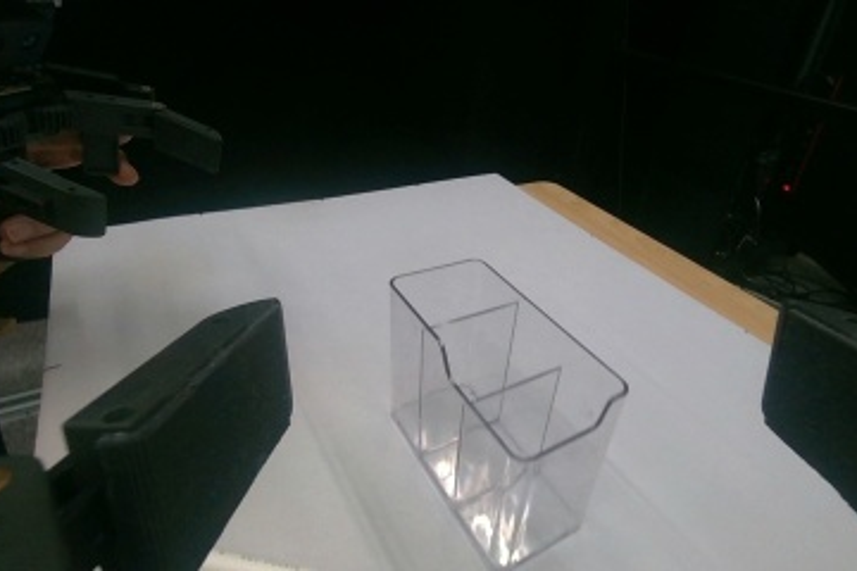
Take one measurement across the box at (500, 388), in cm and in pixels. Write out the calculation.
True size: about 15.4 cm
Opposite edges: (423, 270), (582, 514)
Apparent size = sqrt((582 - 423)^2 + (514 - 270)^2) = 291 px
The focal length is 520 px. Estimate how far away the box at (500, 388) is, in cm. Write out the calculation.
Distance from the camera = focal length * true size / apparent size = 520 * 15.4 / 291 = 27.5 cm
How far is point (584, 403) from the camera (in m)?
0.255
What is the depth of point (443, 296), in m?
0.307
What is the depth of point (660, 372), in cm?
40.3
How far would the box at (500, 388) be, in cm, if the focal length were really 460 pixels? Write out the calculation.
Distance from the camera = focal length * true size / apparent size = 460 * 15.4 / 291 = 24.3 cm
